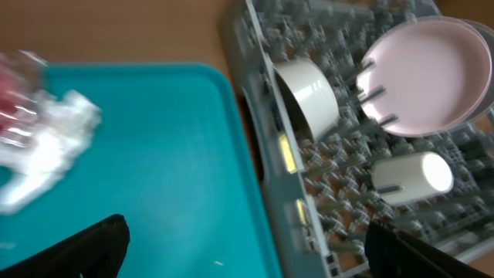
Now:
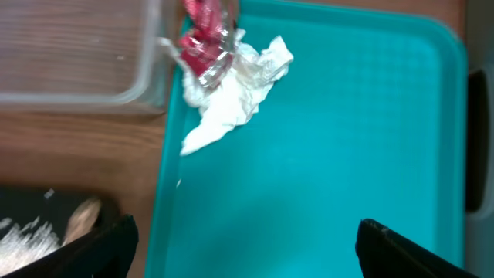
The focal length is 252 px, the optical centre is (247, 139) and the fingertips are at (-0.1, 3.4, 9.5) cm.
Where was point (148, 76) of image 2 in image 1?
out of view
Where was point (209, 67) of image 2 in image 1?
[7, 126]
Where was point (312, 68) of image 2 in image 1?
[122, 113]
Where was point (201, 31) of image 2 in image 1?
out of view
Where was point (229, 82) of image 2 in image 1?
[45, 138]
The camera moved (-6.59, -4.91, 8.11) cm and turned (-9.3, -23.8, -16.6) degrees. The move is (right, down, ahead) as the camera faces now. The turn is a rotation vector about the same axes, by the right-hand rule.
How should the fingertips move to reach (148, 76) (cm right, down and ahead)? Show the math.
In image 1: out of view, so can't triangulate
Estimated depth ≈ 17.5 cm
Right of the camera = (x - centre x) · depth / focal length = (148 - 247) · 17.5 / 252 = -6.9 cm
Down from the camera = (y - centre y) · depth / focal length = (76 - 139) · 17.5 / 252 = -4.4 cm
Offset = (right, down, depth) - fingertips = (-6.9, -4.4, 17.5) - (-0.1, 3.4, 9.5) = (-6.8, -7.8, 8.0) cm
Between the fingers? no
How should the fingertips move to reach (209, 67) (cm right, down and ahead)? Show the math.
In image 1: (7, 126)
Lens distortion: small
Corrected for the turn = (7, 126) rotated by (9.3, 23.8, 16.6) degrees = (166, 50)
Shift in x = 166 - 209 = -43 px
Pixels from centre = 166 - 247 = -81 px
Depth = (focal length · move right - pixels from centre · move ahead) / shift = (252 · (-6.59) - (-81) · 8.11) / (-43) = (-1660.68 - (-656.91)) / (-43) = -1003.77 / (-43) = 23.3 cm
Right of the camera = (x - centre x) · depth / focal length = (209 - 247) · 23.3 / 252 = -3.5 cm
Down from the camera = (y - centre y) · depth / focal length = (67 - 139) · 23.3 / 252 = -6.7 cm
Offset = (right, down, depth) - fingertips = (-3.5, -6.7, 23.3) - (-0.1, 3.4, 9.5) = (-3.4, -10.1, 13.8) cm
Between the fingers? no
